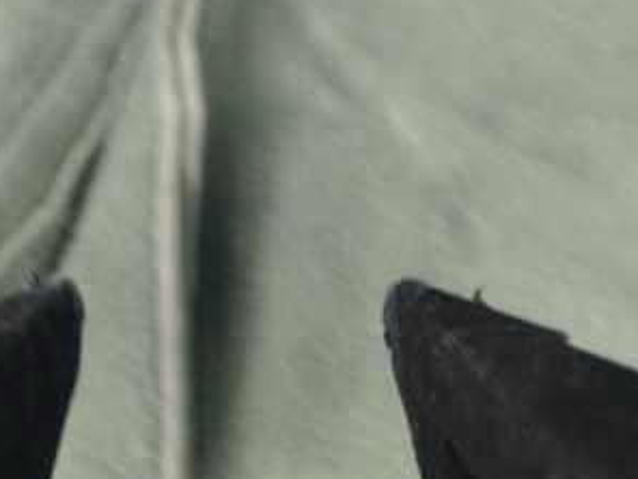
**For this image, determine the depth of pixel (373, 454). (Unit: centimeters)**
32.2 cm.

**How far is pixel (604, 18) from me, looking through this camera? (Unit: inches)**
14.0 in.

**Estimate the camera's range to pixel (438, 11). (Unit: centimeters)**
36.8 cm.

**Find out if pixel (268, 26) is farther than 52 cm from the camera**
Nope.

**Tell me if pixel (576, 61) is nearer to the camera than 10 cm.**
Nope.

